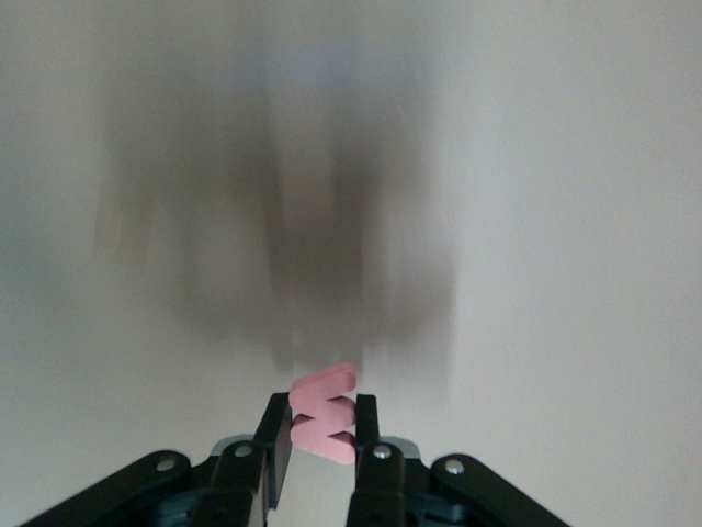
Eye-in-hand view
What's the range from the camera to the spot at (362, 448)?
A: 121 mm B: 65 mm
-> A: 121 mm
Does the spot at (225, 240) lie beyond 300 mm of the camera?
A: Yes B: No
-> B: No
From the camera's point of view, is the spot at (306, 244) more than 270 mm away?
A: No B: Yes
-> A: No
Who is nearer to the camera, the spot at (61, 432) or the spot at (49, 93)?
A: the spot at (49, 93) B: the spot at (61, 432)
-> A: the spot at (49, 93)
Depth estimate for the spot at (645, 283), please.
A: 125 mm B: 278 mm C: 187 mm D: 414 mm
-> C: 187 mm
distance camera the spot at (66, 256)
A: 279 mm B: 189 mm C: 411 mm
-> B: 189 mm
